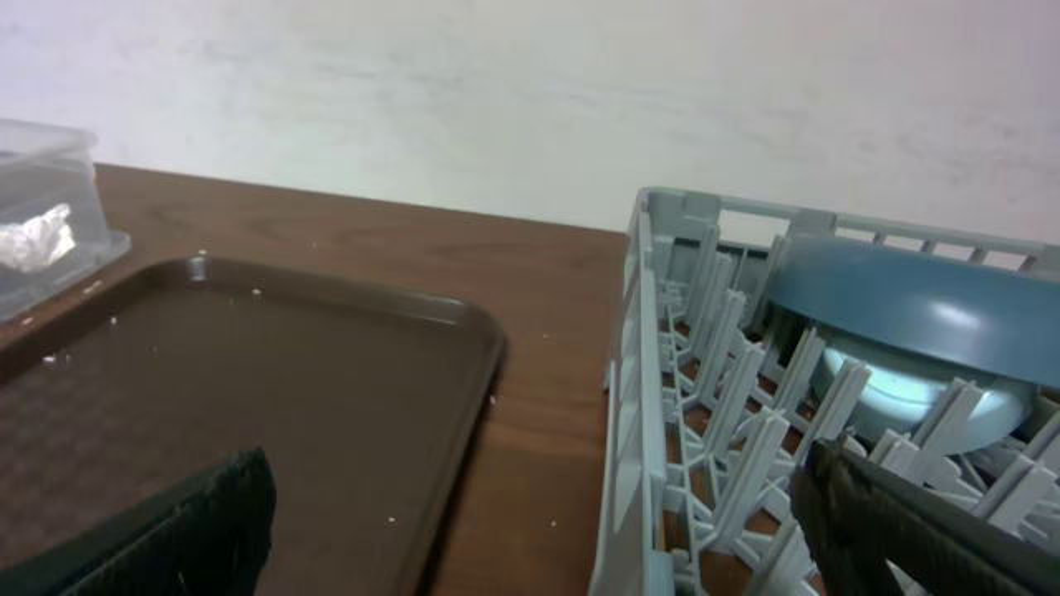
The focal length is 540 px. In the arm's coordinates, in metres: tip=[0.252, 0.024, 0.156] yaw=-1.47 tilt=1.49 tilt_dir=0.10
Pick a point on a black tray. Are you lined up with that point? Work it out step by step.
Black tray: at (226, 356)
Spot straight below the gripper: below the picture
Gap right in the picture ≈ -0.198 m
Gap up in the picture ≈ 0.232 m
Picture right, in the arm's axes = (cos(yaw), sin(yaw)) = (cos(-1.47), sin(-1.47)) = (0.101, -0.995)
Picture up, in the arm's axes = (-sin(yaw), cos(yaw)) = (0.995, 0.101)
Move = gap right * picture right + gap up * picture up = -0.198 * (0.101, -0.995) + 0.232 * (0.995, 0.101) = (0.211, 0.220) m
Target = tip + move = (0.252, 0.024) + (0.211, 0.220) = (0.463, 0.244) m
Length of the move = sqrt(0.211^2 + 0.220^2) = 0.305 m
Lined up (within 0.02 m)? 0.305 >= 0.02, so no
